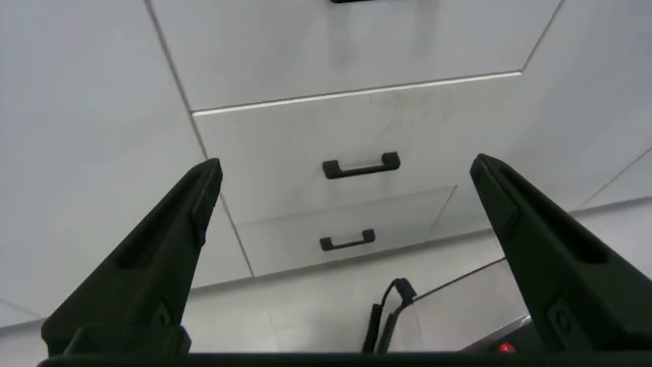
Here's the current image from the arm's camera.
Q1. Tell which is farther away: the spot at x=269, y=222 or the spot at x=245, y=113.
A1. spot at x=269, y=222

Q2. how far the spot at x=504, y=82 from the spot at x=338, y=53
[centimeters] Digits only.
A2. 21.4

Q3. Farther one, the spot at x=68, y=251 or the spot at x=316, y=316?
A3. spot at x=316, y=316

Q4. Work out how far the spot at x=375, y=238 is from the camera's viewpoint. [centimeters] Digits only.
A4. 60.8

Q5. What's the distance to the spot at x=504, y=82 from the camera position? [centimeters] Digits only.
A5. 38.4

